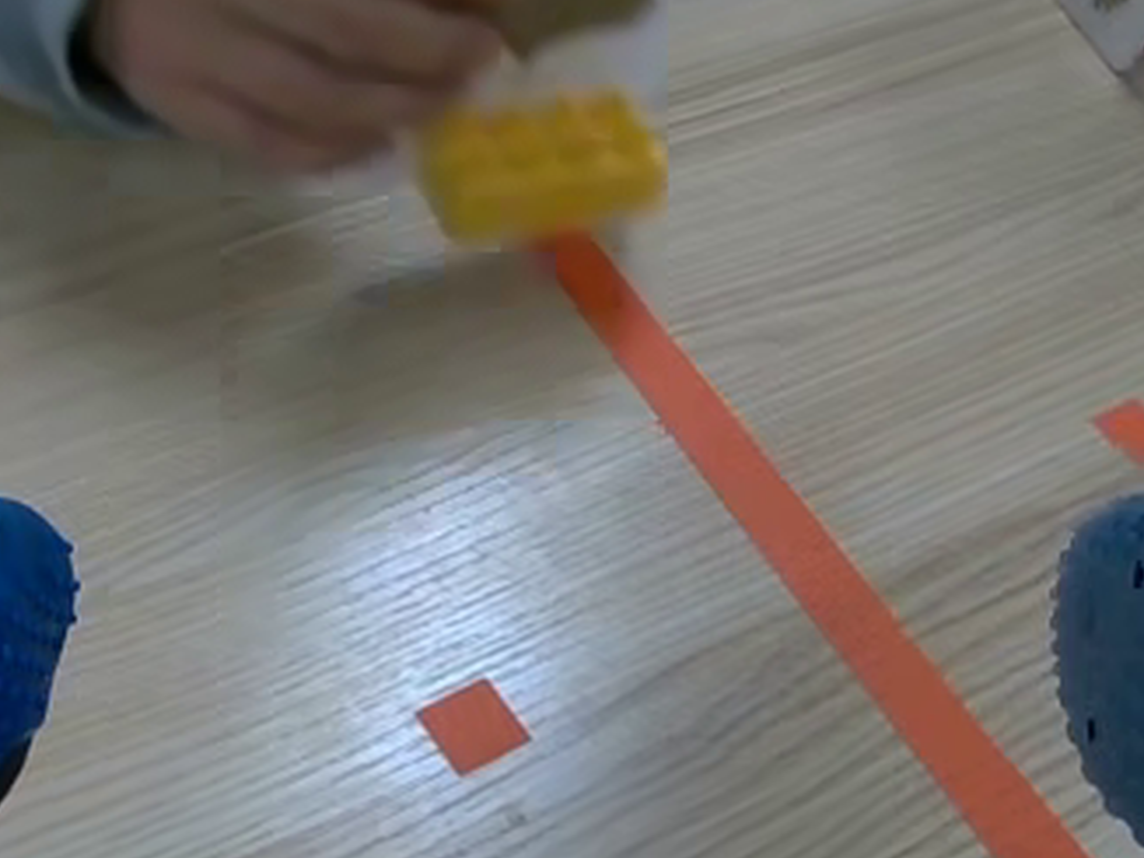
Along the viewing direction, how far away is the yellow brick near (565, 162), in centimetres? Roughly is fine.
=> 38 cm
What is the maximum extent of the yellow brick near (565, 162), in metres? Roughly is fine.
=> 0.07 m
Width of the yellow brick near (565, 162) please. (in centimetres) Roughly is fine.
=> 4 cm
